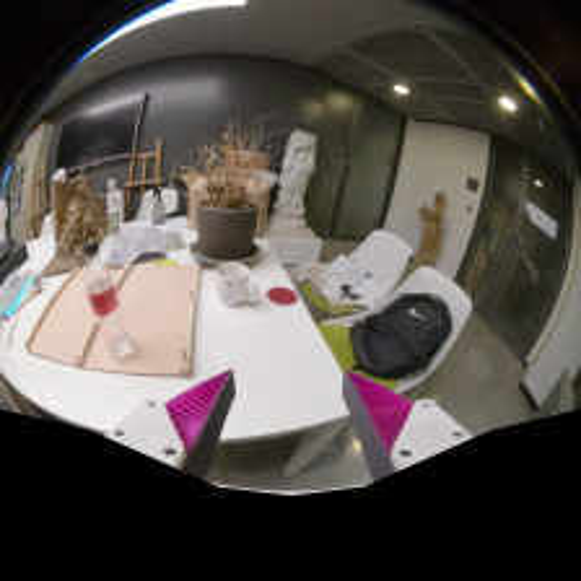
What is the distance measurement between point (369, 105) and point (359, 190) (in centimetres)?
156.7

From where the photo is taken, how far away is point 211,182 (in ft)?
2.218

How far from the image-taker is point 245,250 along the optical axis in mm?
781

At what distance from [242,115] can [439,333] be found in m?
2.854

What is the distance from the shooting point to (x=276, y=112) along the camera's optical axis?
7.145 ft

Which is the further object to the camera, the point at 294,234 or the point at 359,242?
the point at 359,242

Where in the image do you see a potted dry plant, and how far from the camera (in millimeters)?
(229,224), 678 millimeters

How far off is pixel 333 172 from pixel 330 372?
128.51 inches

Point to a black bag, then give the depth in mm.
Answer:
(403, 333), 813 mm

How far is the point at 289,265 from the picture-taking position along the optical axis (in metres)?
2.523

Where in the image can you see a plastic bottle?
[107,304]

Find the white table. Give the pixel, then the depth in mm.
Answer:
(260,364), 442 mm

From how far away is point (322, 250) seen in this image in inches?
125.34

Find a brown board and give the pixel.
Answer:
(143, 325)

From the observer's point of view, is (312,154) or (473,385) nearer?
(473,385)

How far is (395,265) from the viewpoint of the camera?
1252 mm

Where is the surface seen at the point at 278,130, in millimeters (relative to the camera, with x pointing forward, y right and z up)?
(2338, -165, 1991)

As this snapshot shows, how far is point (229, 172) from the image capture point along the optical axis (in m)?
0.717

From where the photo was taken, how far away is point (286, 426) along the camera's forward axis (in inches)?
13.06

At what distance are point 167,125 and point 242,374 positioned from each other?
9.177 ft

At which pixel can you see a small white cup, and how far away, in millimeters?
[234, 281], 542 millimeters

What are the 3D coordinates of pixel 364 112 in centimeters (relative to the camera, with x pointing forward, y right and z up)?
(256.9, 113.1, 275.3)

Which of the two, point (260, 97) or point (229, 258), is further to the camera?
point (260, 97)
